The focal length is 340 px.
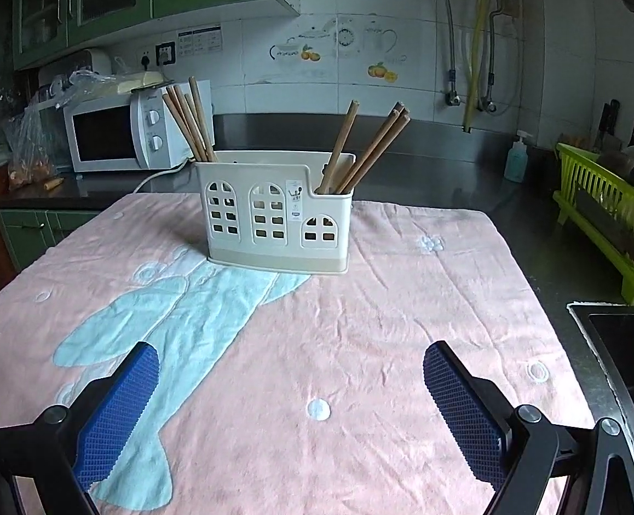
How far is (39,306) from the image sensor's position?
344mm

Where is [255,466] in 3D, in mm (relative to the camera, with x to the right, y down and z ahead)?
(-43, 158, 217)

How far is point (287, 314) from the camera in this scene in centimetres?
36.7

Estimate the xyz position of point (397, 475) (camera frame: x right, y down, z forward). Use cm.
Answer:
(6.4, 16.3, 21.1)

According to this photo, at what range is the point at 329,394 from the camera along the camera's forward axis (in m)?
0.279

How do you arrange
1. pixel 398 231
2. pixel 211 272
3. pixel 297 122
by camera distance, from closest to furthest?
pixel 211 272 < pixel 398 231 < pixel 297 122

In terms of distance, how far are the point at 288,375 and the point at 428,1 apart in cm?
115.7

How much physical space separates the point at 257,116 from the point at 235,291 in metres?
0.901

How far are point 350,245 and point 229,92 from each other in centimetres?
89.2

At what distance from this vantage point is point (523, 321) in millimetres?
351

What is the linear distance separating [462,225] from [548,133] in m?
0.651

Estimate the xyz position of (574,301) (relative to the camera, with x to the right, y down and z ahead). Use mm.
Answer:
(406, 70, 412)

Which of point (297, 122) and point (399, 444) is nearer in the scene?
point (399, 444)

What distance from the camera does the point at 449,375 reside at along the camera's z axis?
93 mm

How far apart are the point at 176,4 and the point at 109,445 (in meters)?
0.997

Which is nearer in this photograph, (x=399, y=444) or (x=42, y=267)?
(x=399, y=444)

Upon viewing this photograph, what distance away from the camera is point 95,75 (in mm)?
793

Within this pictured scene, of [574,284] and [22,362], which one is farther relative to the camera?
[574,284]

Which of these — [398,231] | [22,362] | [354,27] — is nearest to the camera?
[22,362]

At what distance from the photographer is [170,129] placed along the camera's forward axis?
82.9 cm

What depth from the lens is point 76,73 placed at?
0.747 meters

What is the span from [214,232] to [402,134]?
863mm

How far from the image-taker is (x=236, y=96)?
108.7 centimetres
